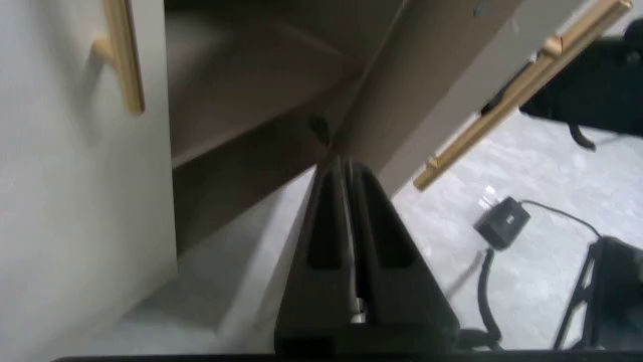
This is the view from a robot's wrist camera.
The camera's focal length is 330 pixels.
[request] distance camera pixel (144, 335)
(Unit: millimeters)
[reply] 569 millimeters
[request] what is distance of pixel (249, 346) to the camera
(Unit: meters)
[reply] 0.646 meters
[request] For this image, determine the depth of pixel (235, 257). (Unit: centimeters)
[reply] 70.7 centimeters
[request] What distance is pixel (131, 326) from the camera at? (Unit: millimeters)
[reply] 567 millimeters
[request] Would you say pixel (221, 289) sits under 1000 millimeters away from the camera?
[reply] yes
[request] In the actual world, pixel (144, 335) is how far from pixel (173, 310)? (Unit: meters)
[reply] 0.060 meters
